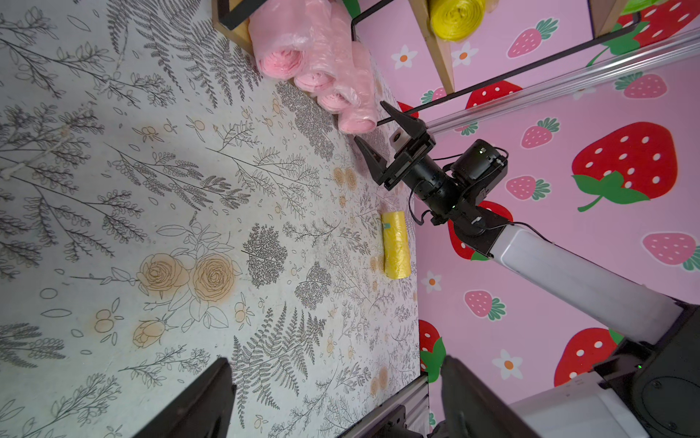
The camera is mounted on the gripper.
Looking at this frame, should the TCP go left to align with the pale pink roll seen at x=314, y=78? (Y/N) Y
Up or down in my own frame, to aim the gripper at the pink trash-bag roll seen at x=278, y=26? Up
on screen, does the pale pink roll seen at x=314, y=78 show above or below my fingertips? Above
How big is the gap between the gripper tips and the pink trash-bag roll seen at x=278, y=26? Around 27.4 centimeters
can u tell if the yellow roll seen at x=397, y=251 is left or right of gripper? Right
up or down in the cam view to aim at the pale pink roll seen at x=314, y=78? Up
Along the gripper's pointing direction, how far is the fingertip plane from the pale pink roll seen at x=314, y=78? Around 28.8 centimeters
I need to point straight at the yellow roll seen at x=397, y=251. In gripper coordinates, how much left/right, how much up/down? 11.5 centimeters right, then 18.0 centimeters down
